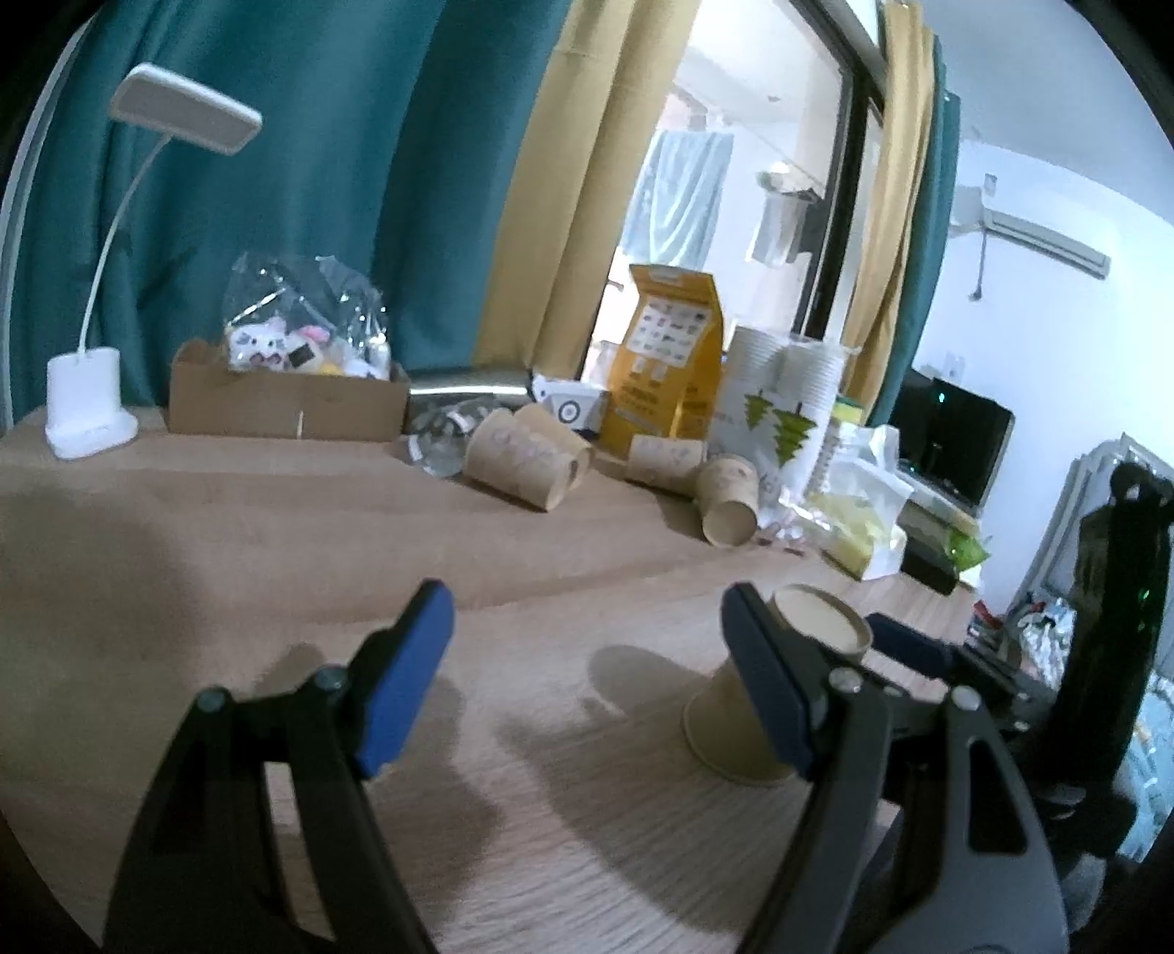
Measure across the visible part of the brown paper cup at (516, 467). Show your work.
True span ≈ 5.8 cm
Edges: (503, 492), (536, 433)
Apparent span = √((536 − 503)² + (492 − 433)²) = 68 px
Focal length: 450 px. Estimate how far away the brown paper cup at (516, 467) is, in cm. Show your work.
Distance = focal length × true span ÷ apparent span = 450 × 5.8 ÷ 68 = 38.4 cm
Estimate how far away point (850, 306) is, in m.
1.089
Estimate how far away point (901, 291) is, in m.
1.019
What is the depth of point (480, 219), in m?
0.420
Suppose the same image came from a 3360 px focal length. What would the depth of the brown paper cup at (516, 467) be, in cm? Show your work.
Distance = focal length × true span ÷ apparent span = 3360 × 5.8 ÷ 68 = 286.6 cm
